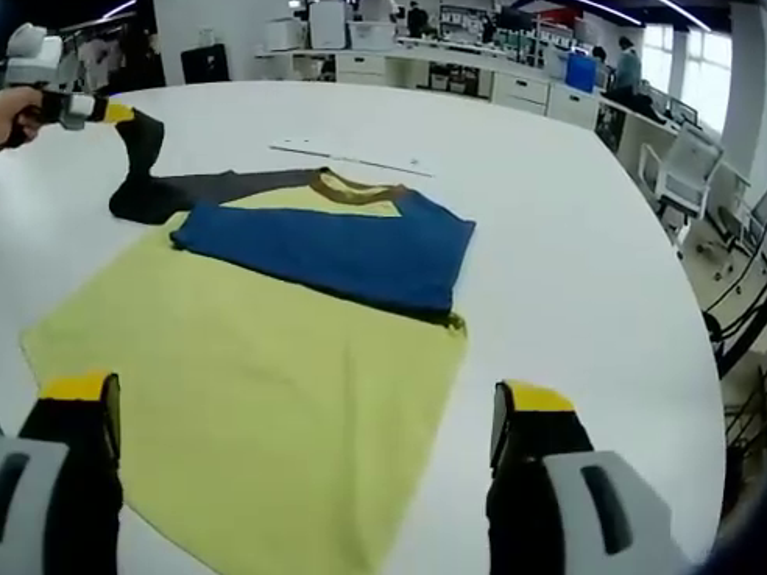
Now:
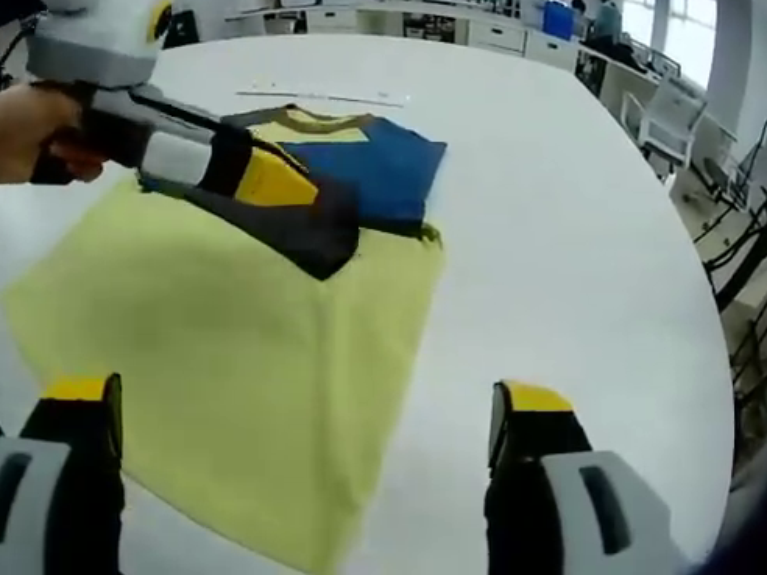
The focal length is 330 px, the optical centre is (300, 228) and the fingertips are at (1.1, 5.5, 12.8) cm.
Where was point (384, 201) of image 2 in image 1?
[413, 285]
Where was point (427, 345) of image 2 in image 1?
[444, 429]
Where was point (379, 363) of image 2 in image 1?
[398, 446]
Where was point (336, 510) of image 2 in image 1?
[350, 568]
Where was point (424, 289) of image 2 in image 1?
[447, 377]
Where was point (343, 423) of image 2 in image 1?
[361, 493]
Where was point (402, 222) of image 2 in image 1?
[430, 309]
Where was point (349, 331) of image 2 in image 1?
[372, 413]
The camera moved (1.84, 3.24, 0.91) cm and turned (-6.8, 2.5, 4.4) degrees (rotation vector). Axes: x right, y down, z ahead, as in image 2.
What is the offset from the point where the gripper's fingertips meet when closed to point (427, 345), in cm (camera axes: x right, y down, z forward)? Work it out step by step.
Match in image 1: (444, 429)
Lens distortion: too large to triangulate
Estimated depth ≈ 17.7 cm
Right of the camera ≈ 7.6 cm
Down from the camera ≈ 7.0 cm
Offset = (right, down, depth) - fingertips = (7.6, 7.0, 17.7) - (1.1, 5.5, 12.8) = (6.5, 1.5, 4.9) cm
Would the fingertips close on that exact spot? no
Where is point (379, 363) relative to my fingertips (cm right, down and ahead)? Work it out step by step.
Match in image 1: (398, 446)
Lens distortion: too large to triangulate
Estimated depth ≈ 17.2 cm
Right of the camera ≈ 4.5 cm
Down from the camera ≈ 7.7 cm
Offset = (right, down, depth) - fingertips = (4.5, 7.7, 17.2) - (1.1, 5.5, 12.8) = (3.4, 2.2, 4.4) cm
Would the fingertips close on that exact spot? no
